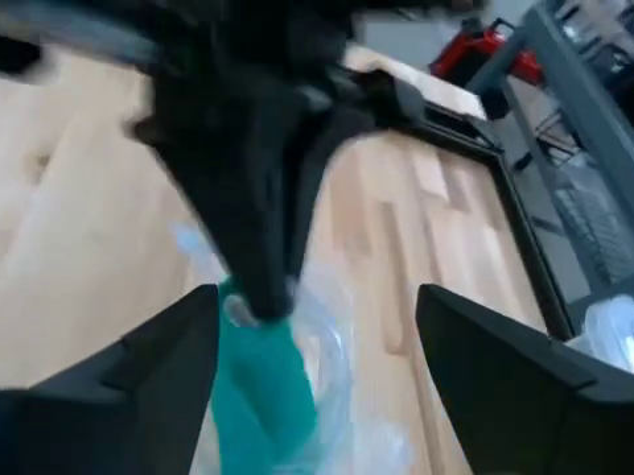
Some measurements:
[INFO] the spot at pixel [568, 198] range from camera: 1474 mm
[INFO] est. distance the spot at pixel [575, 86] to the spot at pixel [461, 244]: 1303 mm
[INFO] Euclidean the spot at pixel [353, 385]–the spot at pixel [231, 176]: 265 mm
